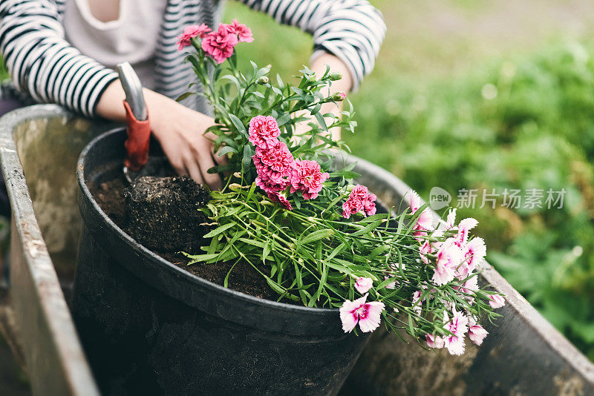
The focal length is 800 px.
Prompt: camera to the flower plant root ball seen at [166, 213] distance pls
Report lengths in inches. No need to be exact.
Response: ~35 in

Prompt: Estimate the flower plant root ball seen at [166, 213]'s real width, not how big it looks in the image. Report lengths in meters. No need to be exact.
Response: ~0.10 m

